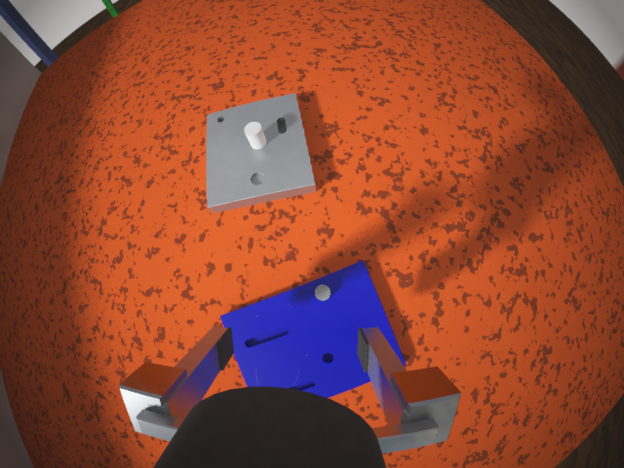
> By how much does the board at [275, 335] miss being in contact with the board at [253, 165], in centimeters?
6.4cm
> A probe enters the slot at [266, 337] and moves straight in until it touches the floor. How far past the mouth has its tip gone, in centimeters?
0.5cm
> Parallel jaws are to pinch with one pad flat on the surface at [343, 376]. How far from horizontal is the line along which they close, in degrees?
90 degrees
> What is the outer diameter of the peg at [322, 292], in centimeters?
1.1cm
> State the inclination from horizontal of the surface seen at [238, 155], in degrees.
0 degrees
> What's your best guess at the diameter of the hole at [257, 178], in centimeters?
1.1cm
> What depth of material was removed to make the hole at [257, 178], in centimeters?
0.3cm
